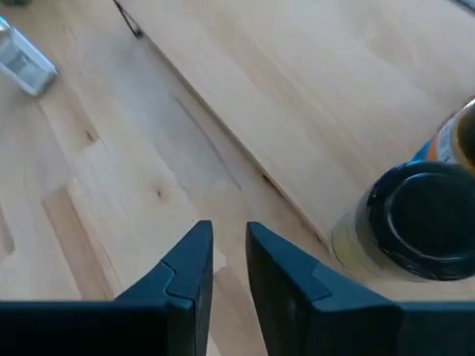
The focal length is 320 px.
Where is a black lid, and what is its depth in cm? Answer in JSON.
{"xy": [432, 212], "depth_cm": 11.4}
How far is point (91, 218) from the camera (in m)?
0.314
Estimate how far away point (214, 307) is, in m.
0.264
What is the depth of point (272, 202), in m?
0.279
